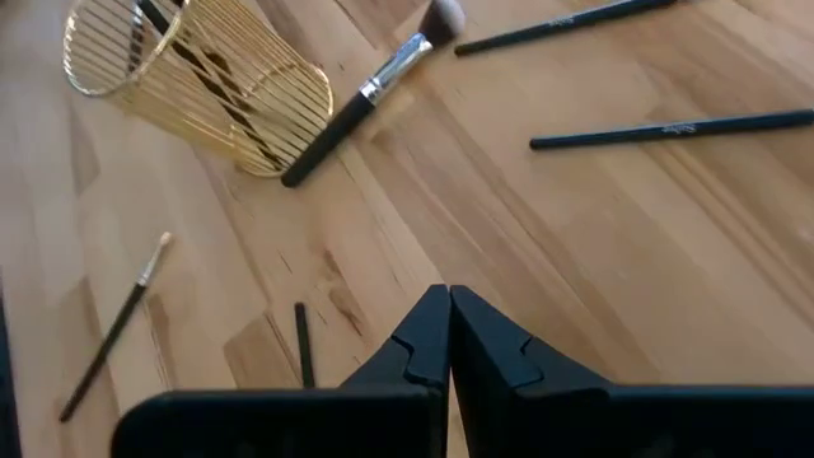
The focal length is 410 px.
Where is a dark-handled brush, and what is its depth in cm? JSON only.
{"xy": [467, 48], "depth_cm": 22.1}
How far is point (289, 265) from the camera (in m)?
0.235
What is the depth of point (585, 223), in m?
0.180
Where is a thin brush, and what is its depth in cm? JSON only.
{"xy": [136, 293], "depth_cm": 27.3}
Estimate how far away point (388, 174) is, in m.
0.224
